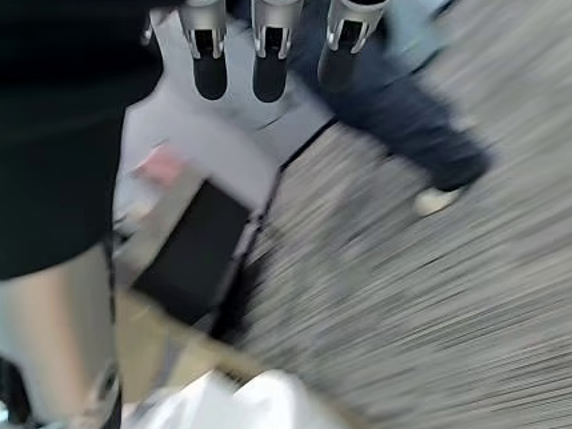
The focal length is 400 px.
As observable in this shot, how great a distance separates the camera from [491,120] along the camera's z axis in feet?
5.282

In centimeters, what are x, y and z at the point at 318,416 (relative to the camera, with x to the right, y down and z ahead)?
(4.9, 32.5, 67.7)

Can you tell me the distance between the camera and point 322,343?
1618 millimetres

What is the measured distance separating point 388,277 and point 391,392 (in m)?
0.439

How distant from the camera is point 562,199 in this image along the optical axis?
115.1 cm

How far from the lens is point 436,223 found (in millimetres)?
1517

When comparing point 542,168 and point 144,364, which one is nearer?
point 144,364

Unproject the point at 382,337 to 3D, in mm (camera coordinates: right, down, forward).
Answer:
(307, 400, 1377)

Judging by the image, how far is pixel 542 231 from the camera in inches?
44.89

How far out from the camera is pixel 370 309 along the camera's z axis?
151.5 centimetres

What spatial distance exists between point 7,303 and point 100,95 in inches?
2.20

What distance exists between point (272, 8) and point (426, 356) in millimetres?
1216

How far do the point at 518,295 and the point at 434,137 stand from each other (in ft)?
1.679

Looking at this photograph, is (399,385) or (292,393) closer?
(292,393)

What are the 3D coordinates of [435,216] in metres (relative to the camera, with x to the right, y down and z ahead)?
(0.542, 0.005, 1.546)

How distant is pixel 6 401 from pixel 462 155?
1.456 m

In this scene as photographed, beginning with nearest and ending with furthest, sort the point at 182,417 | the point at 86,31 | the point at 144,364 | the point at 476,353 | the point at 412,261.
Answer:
the point at 86,31
the point at 182,417
the point at 144,364
the point at 476,353
the point at 412,261

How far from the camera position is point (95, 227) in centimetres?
9.5

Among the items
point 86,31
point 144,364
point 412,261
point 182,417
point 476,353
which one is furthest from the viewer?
point 412,261

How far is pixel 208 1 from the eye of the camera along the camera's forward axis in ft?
0.405

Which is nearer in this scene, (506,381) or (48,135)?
(48,135)

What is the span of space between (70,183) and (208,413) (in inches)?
21.52

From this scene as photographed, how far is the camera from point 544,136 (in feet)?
4.385
